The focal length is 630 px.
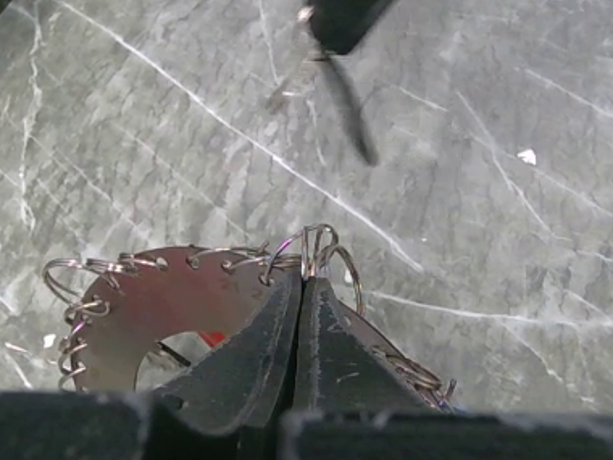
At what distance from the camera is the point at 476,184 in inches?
11.93

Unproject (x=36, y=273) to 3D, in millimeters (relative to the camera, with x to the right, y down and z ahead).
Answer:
(-134, 21, 318)

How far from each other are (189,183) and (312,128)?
0.231ft

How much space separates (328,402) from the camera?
0.079 m

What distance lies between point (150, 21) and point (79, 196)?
0.132 m

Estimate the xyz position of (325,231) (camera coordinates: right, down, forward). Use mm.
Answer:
(9, 1, 301)

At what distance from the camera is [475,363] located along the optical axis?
260 mm

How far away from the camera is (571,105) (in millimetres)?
317

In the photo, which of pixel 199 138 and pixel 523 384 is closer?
pixel 523 384

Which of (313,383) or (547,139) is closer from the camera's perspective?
(313,383)

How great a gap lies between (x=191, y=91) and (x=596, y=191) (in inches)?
8.82

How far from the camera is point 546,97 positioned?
32.2cm

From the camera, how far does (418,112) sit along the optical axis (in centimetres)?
33.0

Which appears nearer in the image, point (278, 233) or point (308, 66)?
point (278, 233)

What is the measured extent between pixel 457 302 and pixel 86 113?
0.236m

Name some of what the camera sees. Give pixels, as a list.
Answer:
- keyring (149, 312)

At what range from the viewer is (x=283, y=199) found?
0.316 meters

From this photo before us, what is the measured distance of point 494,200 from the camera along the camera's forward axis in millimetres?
297
